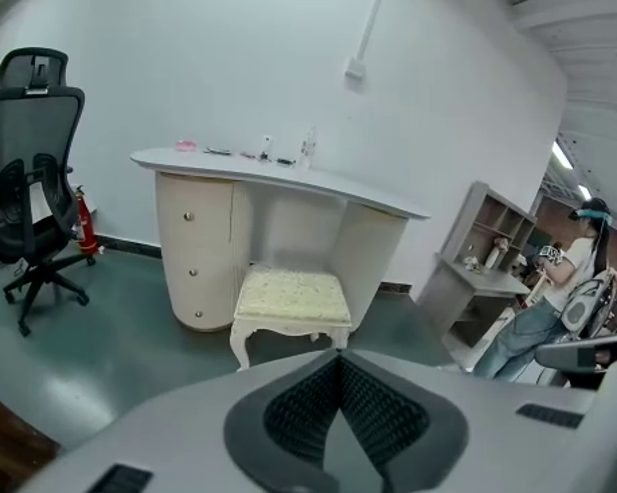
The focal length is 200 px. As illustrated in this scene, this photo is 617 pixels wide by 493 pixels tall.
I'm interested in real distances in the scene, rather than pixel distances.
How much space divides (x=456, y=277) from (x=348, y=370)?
1551mm

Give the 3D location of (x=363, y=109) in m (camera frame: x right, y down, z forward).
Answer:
(0.286, -0.769, 0.981)

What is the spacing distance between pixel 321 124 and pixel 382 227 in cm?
66.6

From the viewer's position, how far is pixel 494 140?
1.040 metres

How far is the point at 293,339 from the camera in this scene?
100.8 centimetres

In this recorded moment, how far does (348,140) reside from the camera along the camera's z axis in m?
1.053

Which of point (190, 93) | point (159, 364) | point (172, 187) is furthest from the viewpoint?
point (190, 93)

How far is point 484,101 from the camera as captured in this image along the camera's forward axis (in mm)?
922

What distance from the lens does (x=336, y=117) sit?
39.20 inches

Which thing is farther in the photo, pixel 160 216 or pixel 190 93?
pixel 190 93

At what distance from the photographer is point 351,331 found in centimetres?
110.7

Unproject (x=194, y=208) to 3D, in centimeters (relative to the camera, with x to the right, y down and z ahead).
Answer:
(-37.7, -12.4, 63.3)

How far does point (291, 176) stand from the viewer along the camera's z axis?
2.292ft

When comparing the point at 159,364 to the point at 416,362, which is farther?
the point at 416,362

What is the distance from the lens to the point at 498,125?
0.990 meters

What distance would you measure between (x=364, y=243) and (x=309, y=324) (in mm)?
423

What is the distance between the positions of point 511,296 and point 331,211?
156.8cm

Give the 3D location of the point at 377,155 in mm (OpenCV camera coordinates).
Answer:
(393, -546, 1096)

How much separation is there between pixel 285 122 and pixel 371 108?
48.4 cm

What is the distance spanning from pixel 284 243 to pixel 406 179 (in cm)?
89.1

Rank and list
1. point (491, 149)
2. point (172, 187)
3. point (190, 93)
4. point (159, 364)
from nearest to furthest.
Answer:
point (172, 187), point (159, 364), point (190, 93), point (491, 149)

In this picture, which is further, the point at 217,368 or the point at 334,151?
the point at 334,151

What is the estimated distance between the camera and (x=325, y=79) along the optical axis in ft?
2.966
